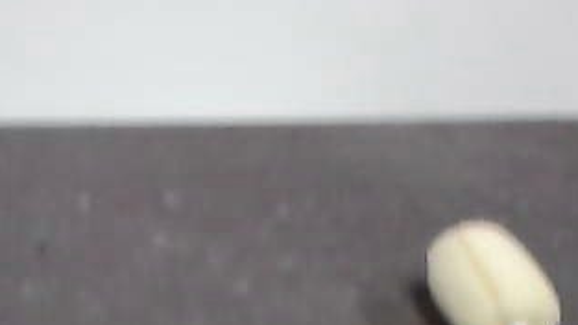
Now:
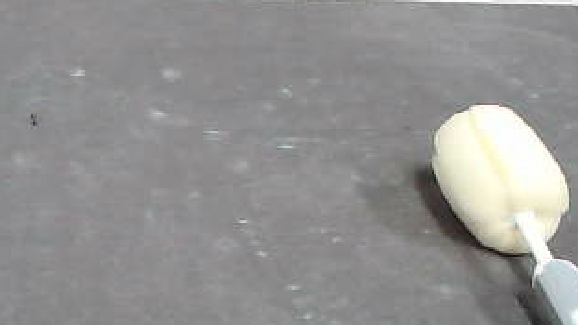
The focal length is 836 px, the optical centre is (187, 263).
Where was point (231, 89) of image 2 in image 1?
[231, 212]
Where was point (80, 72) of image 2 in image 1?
[85, 202]
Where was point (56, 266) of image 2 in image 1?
out of view
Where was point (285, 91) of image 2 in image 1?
[282, 212]
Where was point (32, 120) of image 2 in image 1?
[39, 251]
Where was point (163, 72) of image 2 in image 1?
[164, 199]
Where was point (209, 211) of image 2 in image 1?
out of view
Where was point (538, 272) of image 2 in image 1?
out of view
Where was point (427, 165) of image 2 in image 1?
[423, 281]
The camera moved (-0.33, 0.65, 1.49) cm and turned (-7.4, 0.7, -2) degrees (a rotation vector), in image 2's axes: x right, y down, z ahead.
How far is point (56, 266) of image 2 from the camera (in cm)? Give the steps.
In image 1: out of view, so can't triangulate
Estimated depth ≈ 37.8 cm
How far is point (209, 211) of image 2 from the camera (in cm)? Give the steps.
In image 1: out of view, so can't triangulate
Estimated depth ≈ 43.2 cm
